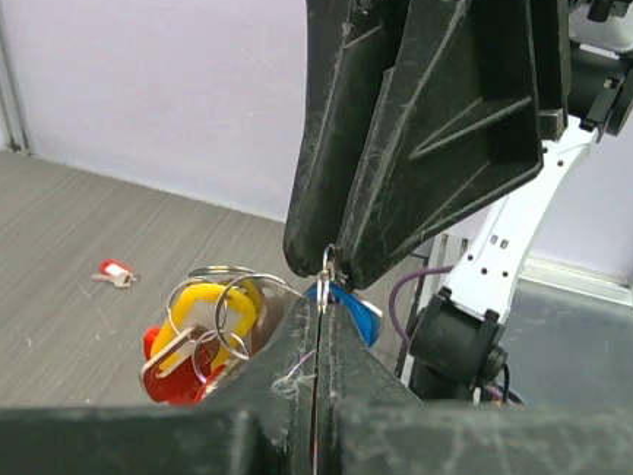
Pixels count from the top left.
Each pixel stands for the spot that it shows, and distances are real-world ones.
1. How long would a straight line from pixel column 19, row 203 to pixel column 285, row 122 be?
About 40 cm.
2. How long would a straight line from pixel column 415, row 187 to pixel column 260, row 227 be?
About 69 cm.
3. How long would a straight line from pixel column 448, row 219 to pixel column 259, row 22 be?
About 66 cm.
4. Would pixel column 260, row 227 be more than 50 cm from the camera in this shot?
Yes.
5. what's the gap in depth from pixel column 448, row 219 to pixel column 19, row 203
About 66 cm.
